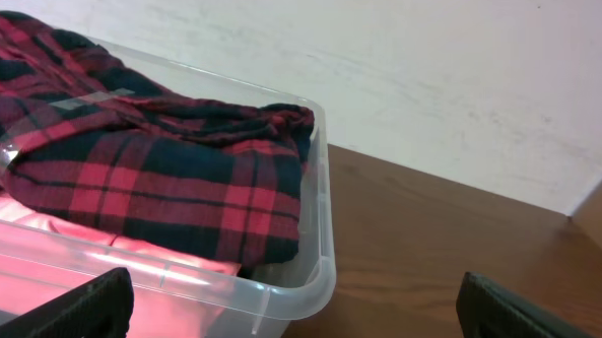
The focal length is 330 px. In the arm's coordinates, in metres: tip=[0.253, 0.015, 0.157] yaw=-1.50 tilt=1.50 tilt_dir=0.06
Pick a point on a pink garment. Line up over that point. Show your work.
Pink garment: at (18, 283)
Where the gripper would land: below the picture
Offset right in the picture ≈ -0.131 m
Offset up in the picture ≈ 0.057 m
Picture right, in the arm's axes = (cos(yaw), sin(yaw)) = (cos(-1.50), sin(-1.50)) = (0.071, -0.997)
Picture up, in the arm's axes = (-sin(yaw), cos(yaw)) = (0.997, 0.071)
Move = offset right * picture right + offset up * picture up = -0.131 * (0.071, -0.997) + 0.057 * (0.997, 0.071) = (0.048, 0.135) m
Goal = tip + move = (0.253, 0.015) + (0.048, 0.135) = (0.301, 0.150) m
Length of the move = sqrt(0.048^2 + 0.135^2) = 0.143 m
Lined up before moving (within 0.02 m)? 0.143 >= 0.02, so no
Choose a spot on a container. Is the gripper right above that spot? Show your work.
Container: at (232, 302)
Where the gripper would land: below the picture
Offset right in the picture ≈ -0.017 m
Offset up in the picture ≈ 0.032 m
Picture right, in the arm's axes = (cos(yaw), sin(yaw)) = (cos(-1.50), sin(-1.50)) = (0.071, -0.997)
Picture up, in the arm's axes = (-sin(yaw), cos(yaw)) = (0.997, 0.071)
Move = offset right * picture right + offset up * picture up = -0.017 * (0.071, -0.997) + 0.032 * (0.997, 0.071) = (0.031, 0.019) m
Goal = tip + move = (0.253, 0.015) + (0.031, 0.019) = (0.284, 0.034) m
Length of the move = sqrt(0.031^2 + 0.019^2) = 0.036 m
Lined up (within 0.02 m)? 0.036 >= 0.02, so no
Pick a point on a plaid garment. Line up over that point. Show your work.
Plaid garment: at (165, 167)
Where the gripper would land: below the picture
Offset right in the picture ≈ -0.071 m
Offset up in the picture ≈ 0.101 m
Picture right, in the arm's axes = (cos(yaw), sin(yaw)) = (cos(-1.50), sin(-1.50)) = (0.071, -0.997)
Picture up, in the arm's axes = (-sin(yaw), cos(yaw)) = (0.997, 0.071)
Move = offset right * picture right + offset up * picture up = -0.071 * (0.071, -0.997) + 0.101 * (0.997, 0.071) = (0.096, 0.078) m
Goal = tip + move = (0.253, 0.015) + (0.096, 0.078) = (0.349, 0.093) m
Length of the move = sqrt(0.096^2 + 0.078^2) = 0.124 m
Lined up before moving (within 0.02 m)? 0.124 >= 0.02, so no
